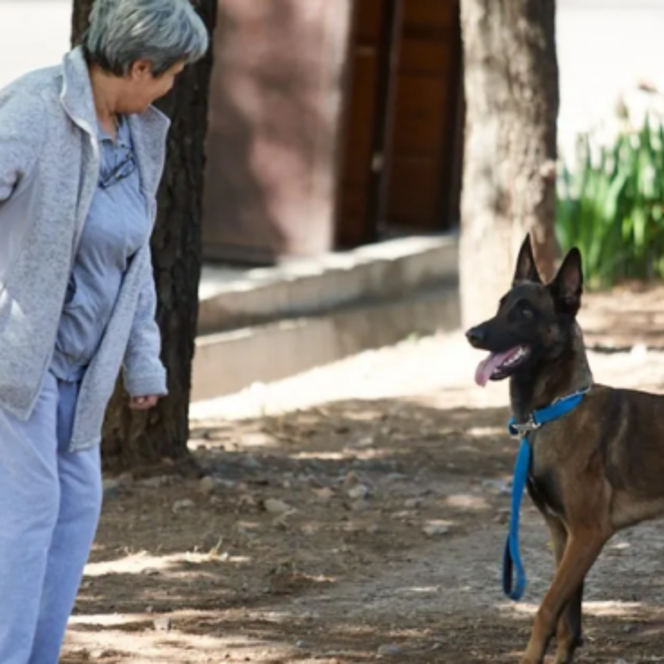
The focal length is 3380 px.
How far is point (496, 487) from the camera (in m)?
15.068
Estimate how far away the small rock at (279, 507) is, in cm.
1384.2
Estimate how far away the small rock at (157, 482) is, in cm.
1409.6
